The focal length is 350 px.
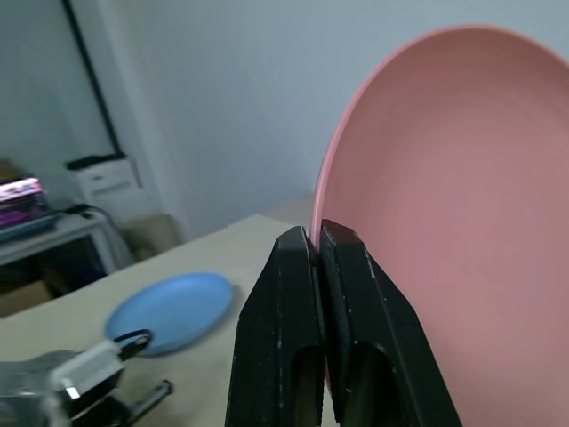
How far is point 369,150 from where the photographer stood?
0.387ft

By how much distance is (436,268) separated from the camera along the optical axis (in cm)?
12.9

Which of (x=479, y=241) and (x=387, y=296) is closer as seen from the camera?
(x=387, y=296)

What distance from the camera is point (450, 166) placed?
0.137 metres

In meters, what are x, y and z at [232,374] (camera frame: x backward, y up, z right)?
(-0.057, -0.026, -0.008)

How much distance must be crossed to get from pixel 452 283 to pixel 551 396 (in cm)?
5.6

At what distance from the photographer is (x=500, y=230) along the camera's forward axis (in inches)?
5.59

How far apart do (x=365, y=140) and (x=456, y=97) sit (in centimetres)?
5.3

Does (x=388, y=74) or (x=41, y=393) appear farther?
(x=41, y=393)

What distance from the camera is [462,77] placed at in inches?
5.37

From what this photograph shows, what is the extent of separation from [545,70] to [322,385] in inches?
6.36

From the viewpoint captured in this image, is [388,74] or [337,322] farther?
[388,74]

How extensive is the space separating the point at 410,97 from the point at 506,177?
6.1cm

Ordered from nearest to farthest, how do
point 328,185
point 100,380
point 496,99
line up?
point 328,185 < point 496,99 < point 100,380

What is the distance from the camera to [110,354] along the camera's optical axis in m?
0.271

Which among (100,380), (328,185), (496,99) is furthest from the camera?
(100,380)

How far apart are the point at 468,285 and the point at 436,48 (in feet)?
0.286

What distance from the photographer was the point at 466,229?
0.136 m

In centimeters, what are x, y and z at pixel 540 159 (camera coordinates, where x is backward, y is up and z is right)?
(-15.4, 2.4, 11.6)

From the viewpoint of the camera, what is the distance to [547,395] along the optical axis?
12.9 cm

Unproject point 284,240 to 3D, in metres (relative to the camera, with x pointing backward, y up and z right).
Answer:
(-0.081, -0.006, 0.001)

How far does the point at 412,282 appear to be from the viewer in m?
0.124
